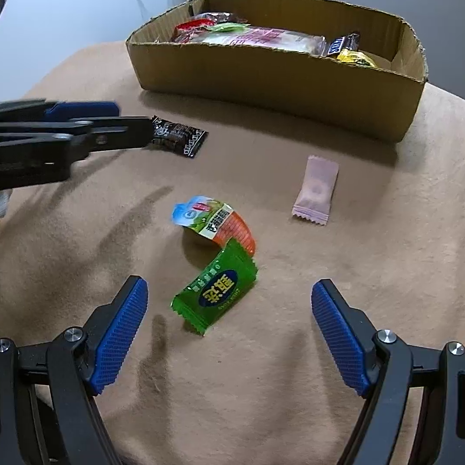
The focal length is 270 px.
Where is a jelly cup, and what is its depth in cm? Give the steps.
Position in the image: (215, 224)
Opposite edges: (180, 204), (255, 241)
Size in pixels = sqrt((255 - 180)**2 + (241 - 204)**2) = 84 px
Real size ~ 4.6 cm
Depth = focal length * real size / size in pixels = 270 * 4.6 / 84 = 14.8 cm
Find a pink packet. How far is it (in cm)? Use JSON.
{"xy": [316, 191], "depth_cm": 16.1}
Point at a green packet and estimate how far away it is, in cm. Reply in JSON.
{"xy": [217, 287], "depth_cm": 12.6}
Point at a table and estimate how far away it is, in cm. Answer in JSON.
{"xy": [421, 285], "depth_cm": 12.2}
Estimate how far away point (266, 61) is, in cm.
16.2
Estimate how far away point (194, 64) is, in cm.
19.0
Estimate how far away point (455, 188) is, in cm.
15.2
